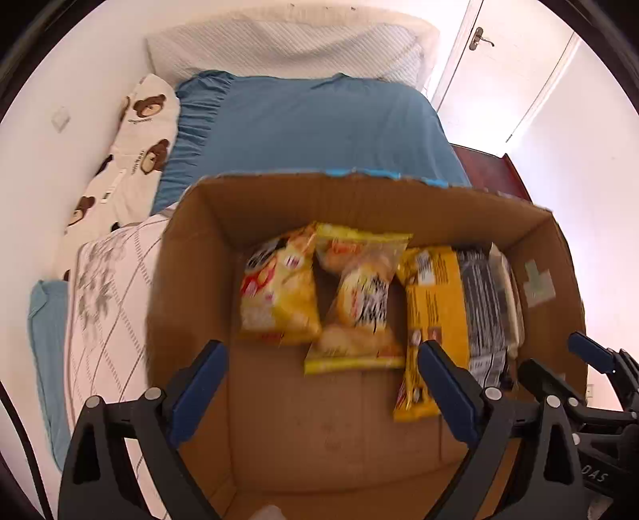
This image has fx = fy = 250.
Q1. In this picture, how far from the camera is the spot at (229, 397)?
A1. The depth is 193 millimetres.

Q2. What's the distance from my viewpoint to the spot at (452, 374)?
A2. Its depth is about 85 millimetres.

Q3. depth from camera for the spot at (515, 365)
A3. 206 millimetres, roughly.

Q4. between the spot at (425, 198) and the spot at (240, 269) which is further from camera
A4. The spot at (240, 269) sits farther back.

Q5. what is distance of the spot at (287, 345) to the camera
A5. Close to 213 millimetres.

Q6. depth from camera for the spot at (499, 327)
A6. Close to 187 millimetres.

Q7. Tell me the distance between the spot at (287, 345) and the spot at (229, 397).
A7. The distance is about 73 millimetres.

